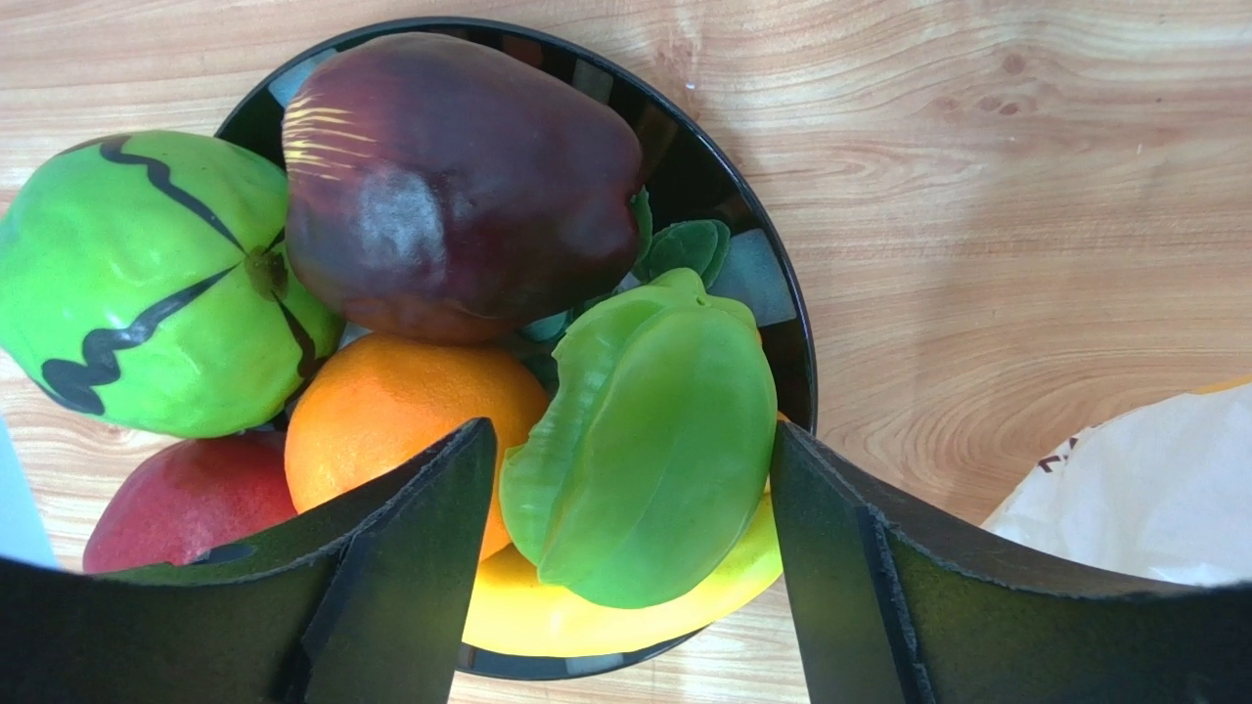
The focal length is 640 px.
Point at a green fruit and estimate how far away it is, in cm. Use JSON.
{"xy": [167, 330], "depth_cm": 14.5}
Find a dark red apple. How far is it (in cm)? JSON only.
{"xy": [463, 164], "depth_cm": 12.5}
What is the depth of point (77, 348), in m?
0.143
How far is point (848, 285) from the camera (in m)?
0.196
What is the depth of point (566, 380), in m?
0.134
